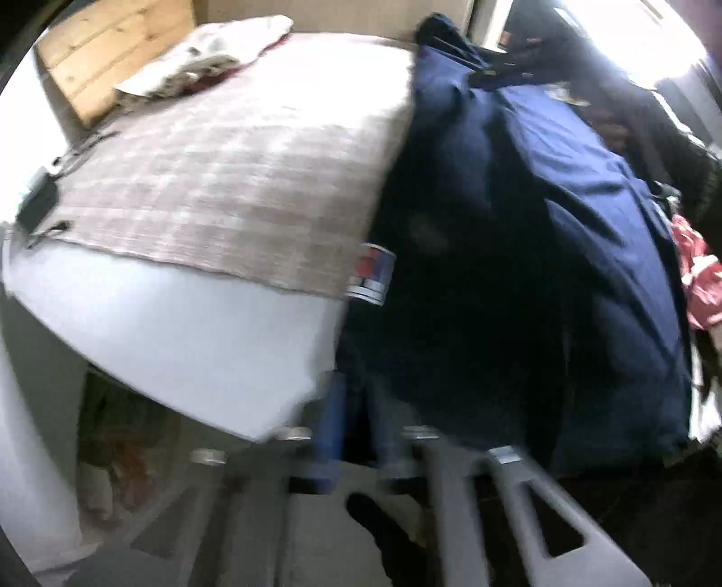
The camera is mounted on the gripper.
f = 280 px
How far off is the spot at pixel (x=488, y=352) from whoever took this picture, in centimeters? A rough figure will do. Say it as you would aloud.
Twelve centimetres.
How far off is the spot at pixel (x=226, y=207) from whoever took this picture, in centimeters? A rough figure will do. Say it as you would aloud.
Sixteen centimetres.
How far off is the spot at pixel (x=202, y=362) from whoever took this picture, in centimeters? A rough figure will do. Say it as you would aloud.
Thirteen centimetres.
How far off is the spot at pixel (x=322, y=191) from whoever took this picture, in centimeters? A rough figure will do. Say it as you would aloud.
Seventeen centimetres.
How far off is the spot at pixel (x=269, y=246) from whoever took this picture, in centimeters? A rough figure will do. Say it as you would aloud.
Fifteen centimetres.
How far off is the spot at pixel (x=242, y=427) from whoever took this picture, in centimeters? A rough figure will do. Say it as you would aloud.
Twelve centimetres.
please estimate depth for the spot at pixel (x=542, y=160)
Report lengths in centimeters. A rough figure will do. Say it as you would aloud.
Sixteen centimetres.
